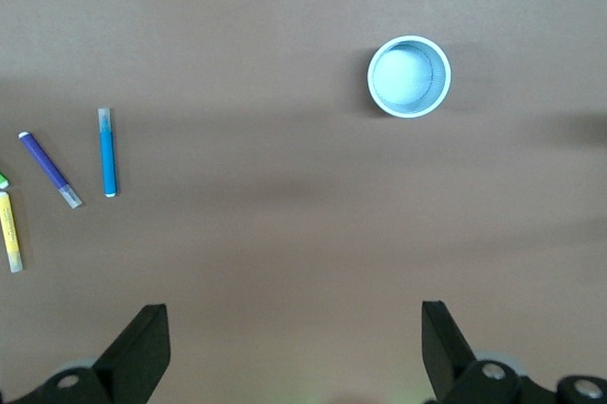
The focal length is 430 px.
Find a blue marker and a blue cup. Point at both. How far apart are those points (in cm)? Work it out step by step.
Blue marker: pixel (107, 152), depth ~ 61.4 cm
Blue cup: pixel (410, 77), depth ~ 56.1 cm
Offset across the image ~ 43.5 cm
Depth offset = 61.4 - 56.1 = 5.3 cm
Straight-line distance = sqrt(offset across the image**2 + depth offset**2) = sqrt(43.5**2 + 5.3**2) = 43.8 cm
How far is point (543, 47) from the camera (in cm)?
54.1
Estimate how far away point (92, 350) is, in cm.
71.0
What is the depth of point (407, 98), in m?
0.568
